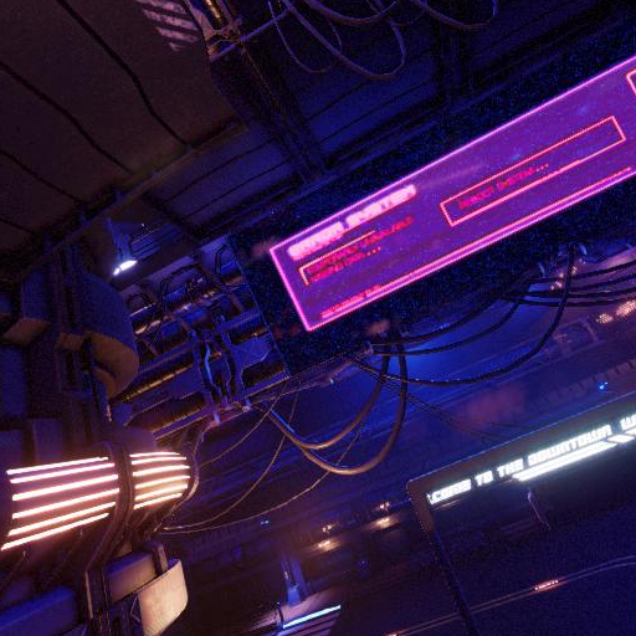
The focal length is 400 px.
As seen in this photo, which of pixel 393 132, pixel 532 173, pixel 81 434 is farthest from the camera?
pixel 393 132

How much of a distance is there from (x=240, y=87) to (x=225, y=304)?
7.16 metres

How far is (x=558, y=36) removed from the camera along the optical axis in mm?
9289

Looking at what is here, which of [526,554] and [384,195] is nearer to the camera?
[384,195]

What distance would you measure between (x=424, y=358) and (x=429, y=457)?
24.4 metres

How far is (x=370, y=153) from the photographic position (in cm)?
1063

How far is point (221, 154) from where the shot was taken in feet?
31.4

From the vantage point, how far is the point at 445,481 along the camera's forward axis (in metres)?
8.64

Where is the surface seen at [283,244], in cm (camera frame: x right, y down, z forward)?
(-94, -210, 1106)

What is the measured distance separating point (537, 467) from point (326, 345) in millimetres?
5609

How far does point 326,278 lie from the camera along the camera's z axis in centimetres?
1089

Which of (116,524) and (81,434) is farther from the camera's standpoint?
(81,434)

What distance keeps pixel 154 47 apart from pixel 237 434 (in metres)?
38.9

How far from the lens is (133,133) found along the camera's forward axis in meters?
4.86

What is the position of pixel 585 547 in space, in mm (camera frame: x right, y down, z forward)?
(13615, 11548, 20518)

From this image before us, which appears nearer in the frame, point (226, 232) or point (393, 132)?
point (393, 132)

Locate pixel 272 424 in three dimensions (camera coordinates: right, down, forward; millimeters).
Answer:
(-4358, 10255, 39860)

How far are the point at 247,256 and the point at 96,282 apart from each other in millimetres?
4300

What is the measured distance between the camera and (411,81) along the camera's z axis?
9.42 metres

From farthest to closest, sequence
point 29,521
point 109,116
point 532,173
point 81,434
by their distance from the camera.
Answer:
1. point 532,173
2. point 81,434
3. point 109,116
4. point 29,521

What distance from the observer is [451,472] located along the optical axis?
8.63 metres

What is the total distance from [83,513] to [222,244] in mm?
8630

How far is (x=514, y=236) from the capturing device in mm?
9849
